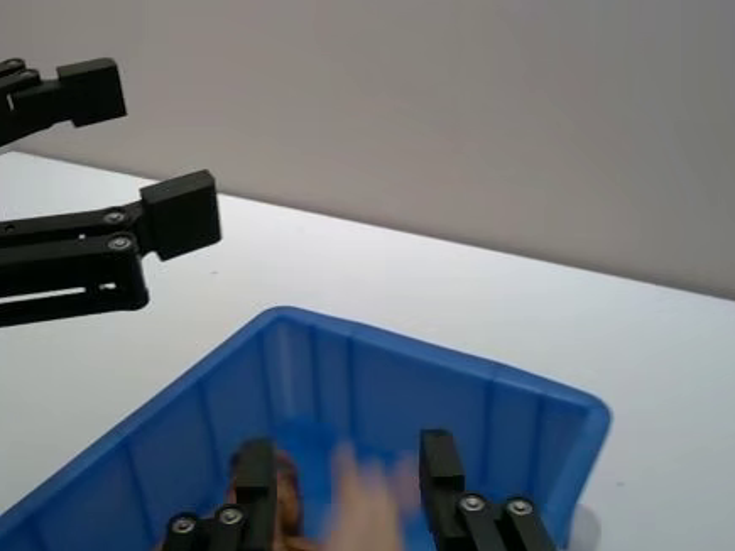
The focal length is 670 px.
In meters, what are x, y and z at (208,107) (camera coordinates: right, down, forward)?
(-0.155, -0.163, 0.641)

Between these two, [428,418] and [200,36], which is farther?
[200,36]

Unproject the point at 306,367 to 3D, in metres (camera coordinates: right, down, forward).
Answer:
(-0.033, 0.050, 0.359)

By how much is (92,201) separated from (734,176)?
567 mm

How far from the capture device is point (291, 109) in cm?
59.7

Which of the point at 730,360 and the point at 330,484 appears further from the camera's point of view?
the point at 730,360

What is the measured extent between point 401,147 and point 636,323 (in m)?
0.233

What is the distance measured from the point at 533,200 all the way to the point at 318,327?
0.860ft

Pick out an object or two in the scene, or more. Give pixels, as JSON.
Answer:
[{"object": "blurred pale pink doll", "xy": [364, 543]}]

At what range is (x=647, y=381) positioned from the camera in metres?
0.414

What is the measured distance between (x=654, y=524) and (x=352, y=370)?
163 millimetres

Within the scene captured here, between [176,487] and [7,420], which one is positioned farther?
[7,420]

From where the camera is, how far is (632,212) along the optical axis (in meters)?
0.502

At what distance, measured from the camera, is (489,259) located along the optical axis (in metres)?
0.547

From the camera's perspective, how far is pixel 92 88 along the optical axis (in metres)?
0.209

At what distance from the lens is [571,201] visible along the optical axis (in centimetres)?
52.0

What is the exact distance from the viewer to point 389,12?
1.688 ft

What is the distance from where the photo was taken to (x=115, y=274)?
0.497 ft
